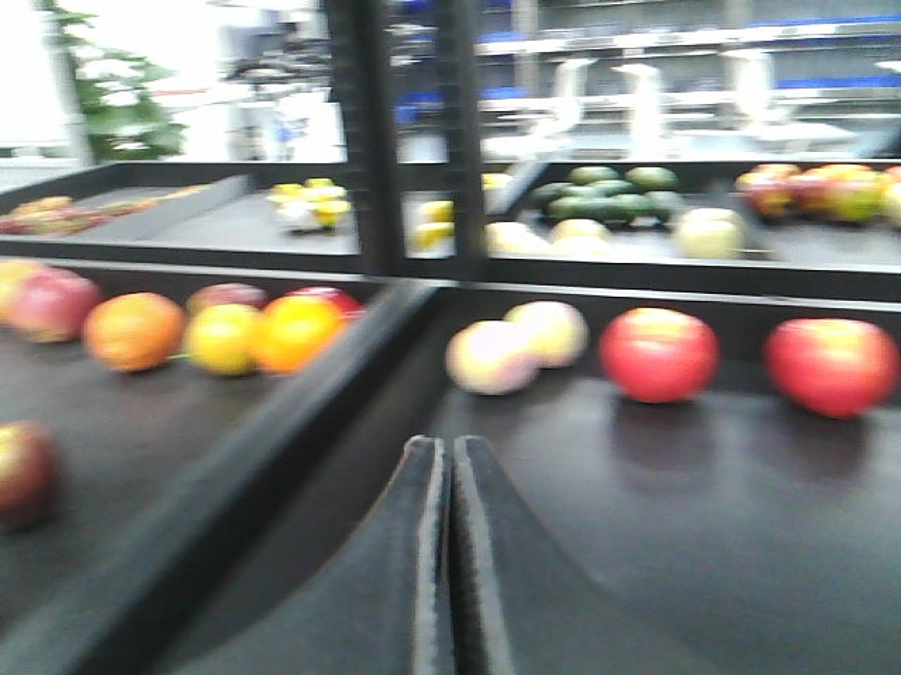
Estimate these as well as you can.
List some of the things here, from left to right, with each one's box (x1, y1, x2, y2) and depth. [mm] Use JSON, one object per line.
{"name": "red apple", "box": [7, 267, 103, 343], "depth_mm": 896}
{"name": "orange fruit", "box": [83, 292, 186, 373], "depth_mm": 799}
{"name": "yellow fruit", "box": [184, 304, 259, 375], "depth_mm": 766}
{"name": "red apple", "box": [187, 283, 269, 315], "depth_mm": 876}
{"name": "orange fruit", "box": [251, 295, 346, 373], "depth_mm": 746}
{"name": "red apple", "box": [287, 287, 365, 321], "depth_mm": 857}
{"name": "black metal post", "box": [324, 0, 405, 274], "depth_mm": 816}
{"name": "black metal post", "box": [435, 0, 487, 278], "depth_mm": 760}
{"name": "green avocado", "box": [528, 183, 570, 210], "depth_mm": 1325}
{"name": "green avocado", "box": [569, 166, 619, 186], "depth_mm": 1477}
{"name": "green avocado", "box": [590, 179, 639, 197], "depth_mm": 1360}
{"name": "red apple", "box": [598, 308, 719, 404], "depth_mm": 654}
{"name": "green avocado", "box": [624, 166, 679, 191], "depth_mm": 1426}
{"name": "red apple", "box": [745, 173, 791, 218], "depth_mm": 1236}
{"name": "red apple", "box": [766, 319, 900, 419], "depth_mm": 618}

